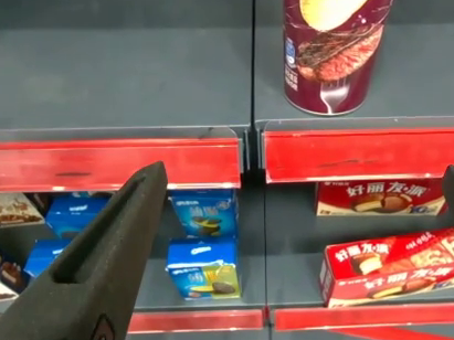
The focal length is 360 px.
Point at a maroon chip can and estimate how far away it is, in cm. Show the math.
Pixel: (336, 49)
Opposite edges: (285, 51), (377, 51)
Size in the image = 377 - 285 = 92 px
Actual size ~ 5.9 cm
Distance = focal length * actual size / size in the image = 360 * 5.9 / 92 = 23.1 cm
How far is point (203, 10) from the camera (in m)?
0.35
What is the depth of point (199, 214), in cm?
56.5
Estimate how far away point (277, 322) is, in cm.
57.6
